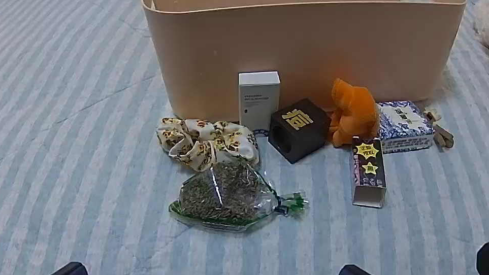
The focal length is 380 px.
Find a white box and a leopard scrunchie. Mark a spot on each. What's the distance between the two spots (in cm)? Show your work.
White box: pixel (258, 98), depth ≈ 29.3 cm
Leopard scrunchie: pixel (206, 144), depth ≈ 29.5 cm
Difference across the image ≈ 5.4 cm
Depth difference = 29.5 − 29.3 = 0.2 cm
Distance = √(difference across the image² + depth difference²) = √(5.4² + 0.2²) = 5.4 cm
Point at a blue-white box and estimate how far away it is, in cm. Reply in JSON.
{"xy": [404, 127], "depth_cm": 29.8}
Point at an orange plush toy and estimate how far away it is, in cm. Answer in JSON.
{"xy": [355, 111], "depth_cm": 27.9}
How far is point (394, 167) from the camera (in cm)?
29.7
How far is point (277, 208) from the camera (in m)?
0.273
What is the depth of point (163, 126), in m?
0.312
